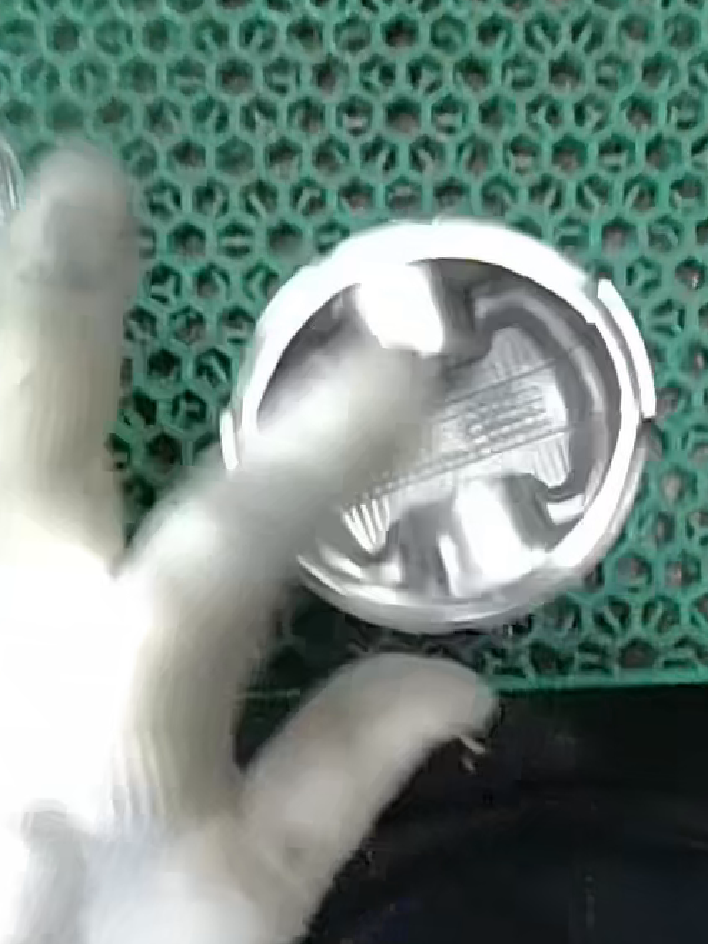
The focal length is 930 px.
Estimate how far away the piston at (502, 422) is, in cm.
19.7
